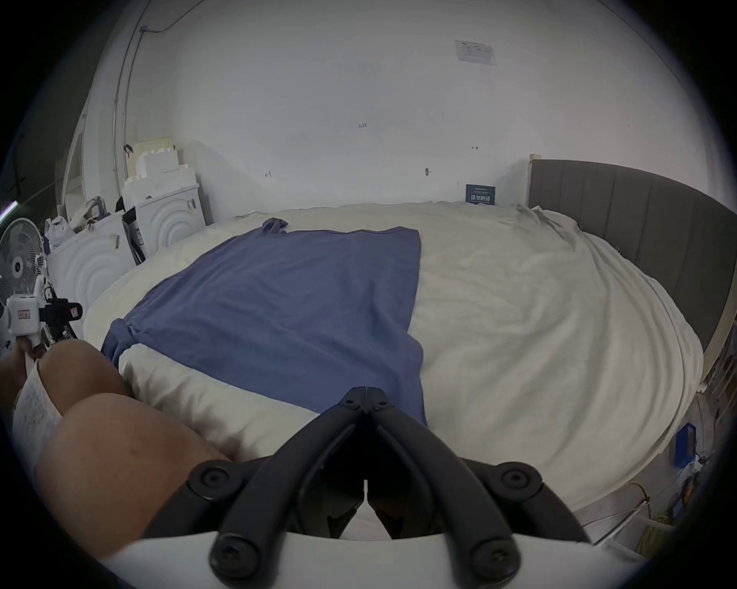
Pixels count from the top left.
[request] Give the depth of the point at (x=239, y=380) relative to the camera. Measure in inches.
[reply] Roughly 8.0 inches.
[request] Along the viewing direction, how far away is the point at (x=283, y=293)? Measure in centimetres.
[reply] Roughly 34.1 centimetres.
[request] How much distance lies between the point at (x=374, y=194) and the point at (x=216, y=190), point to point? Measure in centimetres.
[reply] Roughly 120.2 centimetres.
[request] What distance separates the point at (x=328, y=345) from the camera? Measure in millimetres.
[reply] Roughly 240 millimetres.
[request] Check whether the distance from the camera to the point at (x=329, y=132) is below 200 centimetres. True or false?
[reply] True.
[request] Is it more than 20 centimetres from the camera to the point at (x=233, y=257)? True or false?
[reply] True.
